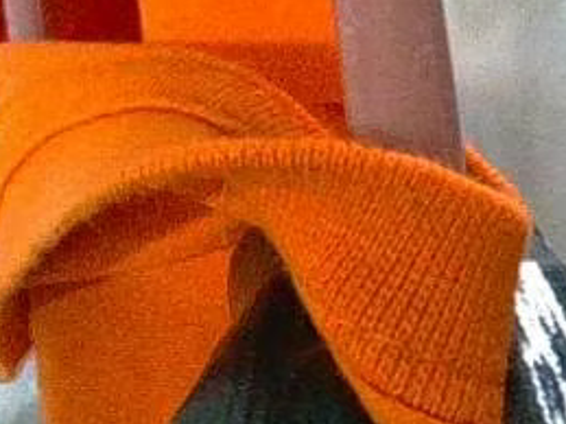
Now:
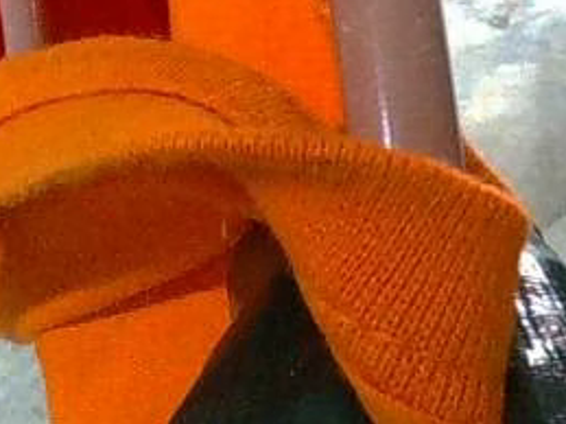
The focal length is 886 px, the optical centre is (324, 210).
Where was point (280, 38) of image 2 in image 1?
moved
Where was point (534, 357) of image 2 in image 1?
on the gripper
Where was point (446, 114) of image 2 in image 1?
on the gripper
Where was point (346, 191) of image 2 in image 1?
moved
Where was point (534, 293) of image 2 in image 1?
on the gripper
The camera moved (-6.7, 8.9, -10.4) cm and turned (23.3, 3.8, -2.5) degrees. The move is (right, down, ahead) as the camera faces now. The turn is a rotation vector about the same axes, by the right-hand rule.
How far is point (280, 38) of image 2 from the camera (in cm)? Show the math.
Match in image 1: it moved, so can't triangulate
Depth by eye ≈ 8.8 cm
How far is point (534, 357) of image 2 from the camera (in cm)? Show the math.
Match in image 1: it moves with the camera, so can't triangulate
Depth by eye ≈ 6.0 cm
